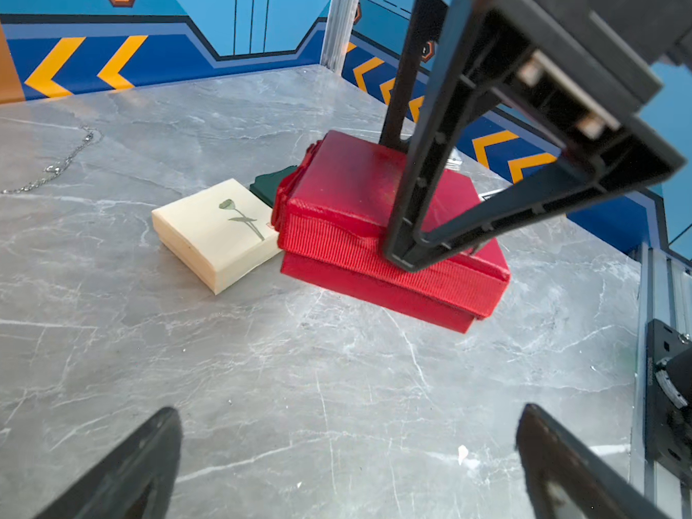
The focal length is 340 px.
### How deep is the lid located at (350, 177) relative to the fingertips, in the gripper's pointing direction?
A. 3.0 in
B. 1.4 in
A. 3.0 in

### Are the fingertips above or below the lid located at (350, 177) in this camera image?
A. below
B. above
A. below

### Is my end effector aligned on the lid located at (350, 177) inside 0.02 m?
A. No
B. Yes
A. No

